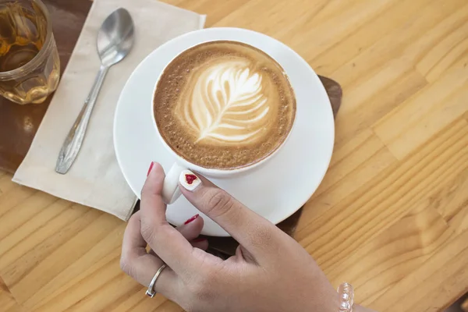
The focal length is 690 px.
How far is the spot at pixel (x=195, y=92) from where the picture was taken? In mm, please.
Maybe 465 millimeters.
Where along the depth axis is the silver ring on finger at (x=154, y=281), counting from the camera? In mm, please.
About 441 millimeters.
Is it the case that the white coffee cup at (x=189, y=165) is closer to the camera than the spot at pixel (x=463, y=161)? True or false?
True.
